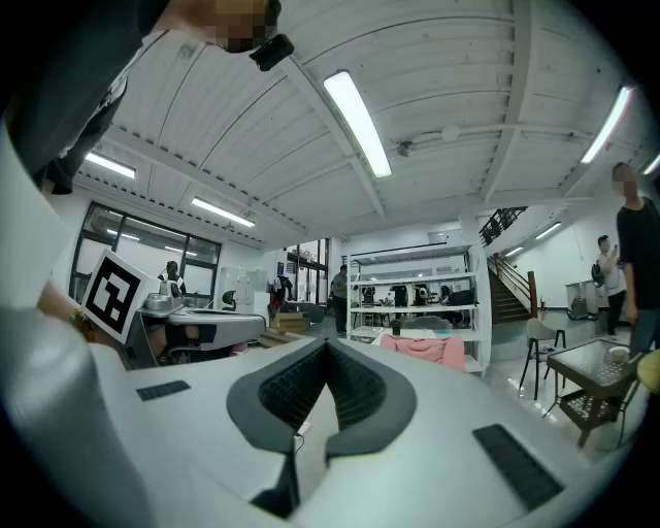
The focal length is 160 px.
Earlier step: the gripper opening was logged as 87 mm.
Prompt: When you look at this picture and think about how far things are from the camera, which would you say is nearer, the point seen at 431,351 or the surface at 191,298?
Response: The point seen at 431,351.

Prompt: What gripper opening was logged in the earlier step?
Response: The gripper opening was logged as 87 mm.

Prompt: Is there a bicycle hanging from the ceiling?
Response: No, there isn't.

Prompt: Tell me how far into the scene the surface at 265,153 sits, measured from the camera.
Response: 173 centimetres.

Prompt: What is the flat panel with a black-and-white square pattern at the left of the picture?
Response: It is a printed square marker, like a fiducial tag.

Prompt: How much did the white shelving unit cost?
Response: The photo can't show what the shelving unit cost.

